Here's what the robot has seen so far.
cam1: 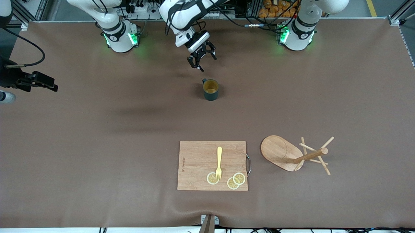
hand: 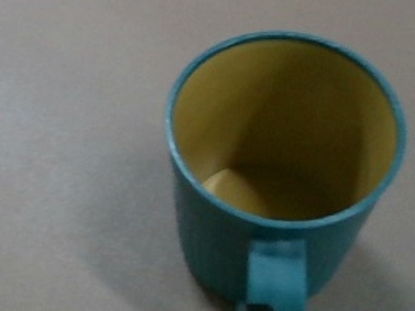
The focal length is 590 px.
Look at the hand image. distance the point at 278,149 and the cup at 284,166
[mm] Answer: approximately 14 mm
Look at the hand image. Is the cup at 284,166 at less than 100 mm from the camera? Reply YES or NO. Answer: NO
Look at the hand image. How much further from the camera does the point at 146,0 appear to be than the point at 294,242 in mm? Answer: approximately 178 mm
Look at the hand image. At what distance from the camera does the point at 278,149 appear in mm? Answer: approximately 293 mm
